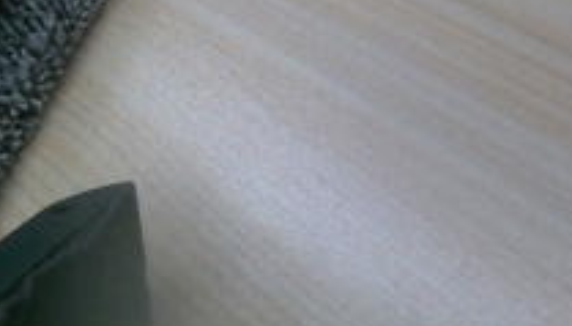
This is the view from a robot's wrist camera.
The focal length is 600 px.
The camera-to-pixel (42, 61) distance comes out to 122 millimetres.
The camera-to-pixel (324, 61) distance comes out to 119 millimetres.
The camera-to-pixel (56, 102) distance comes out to 125 millimetres.
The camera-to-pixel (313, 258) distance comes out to 101 millimetres.
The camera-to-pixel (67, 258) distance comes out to 68 millimetres.
